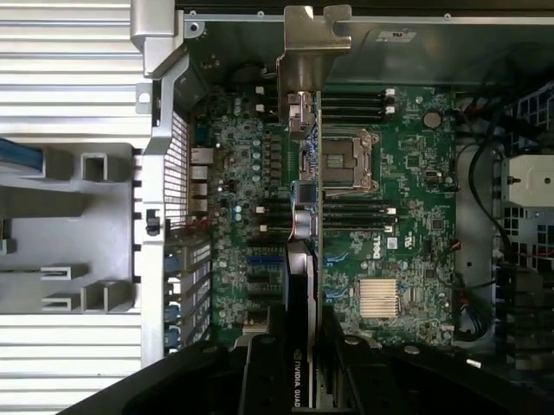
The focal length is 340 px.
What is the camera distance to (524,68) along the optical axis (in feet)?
1.123

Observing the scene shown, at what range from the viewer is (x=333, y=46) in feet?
0.445

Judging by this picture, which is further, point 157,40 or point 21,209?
point 21,209

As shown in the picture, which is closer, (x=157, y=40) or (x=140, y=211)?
(x=157, y=40)

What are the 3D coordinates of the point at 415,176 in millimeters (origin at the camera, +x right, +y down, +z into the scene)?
(161, -40, 399)

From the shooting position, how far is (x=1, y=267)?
0.412 meters

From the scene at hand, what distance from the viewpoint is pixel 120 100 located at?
1.380ft

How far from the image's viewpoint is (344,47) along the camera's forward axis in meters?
0.136

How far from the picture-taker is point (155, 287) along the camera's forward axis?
24.9cm

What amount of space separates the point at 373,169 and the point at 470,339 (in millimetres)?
228

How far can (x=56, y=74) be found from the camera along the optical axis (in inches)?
16.59

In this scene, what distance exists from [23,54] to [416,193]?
51.0 centimetres

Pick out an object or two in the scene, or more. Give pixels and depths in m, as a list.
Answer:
- gpu (305, 217): 0.160 m

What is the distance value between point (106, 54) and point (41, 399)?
0.438 m

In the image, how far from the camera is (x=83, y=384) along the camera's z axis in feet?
1.386

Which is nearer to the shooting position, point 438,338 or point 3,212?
point 3,212

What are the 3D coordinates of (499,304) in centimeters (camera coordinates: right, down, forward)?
(22.9, 9.6, 34.8)

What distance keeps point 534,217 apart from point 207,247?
348 mm
